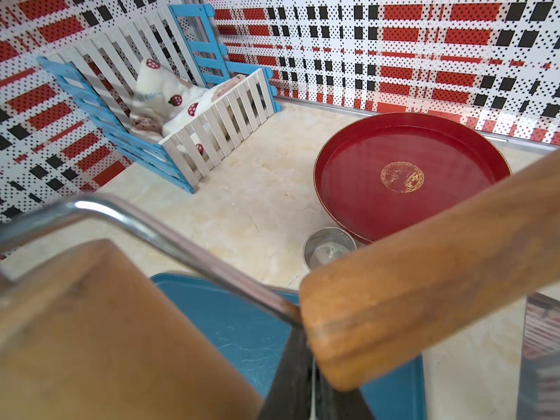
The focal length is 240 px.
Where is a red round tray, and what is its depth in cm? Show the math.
Position in the image: (403, 163)
Edges: (321, 202), (474, 131)
Apparent size = √((474 − 321)² + (202 − 131)²) = 169 px
Actual size ≈ 30.2 cm
Distance = focal length × actual size ÷ apparent size = 240 × 30.2 ÷ 169 = 42.9 cm
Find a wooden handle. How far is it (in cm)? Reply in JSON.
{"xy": [559, 217], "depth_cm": 6.4}
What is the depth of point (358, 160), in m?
0.452
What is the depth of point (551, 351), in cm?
24.3
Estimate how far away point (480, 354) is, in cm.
25.0
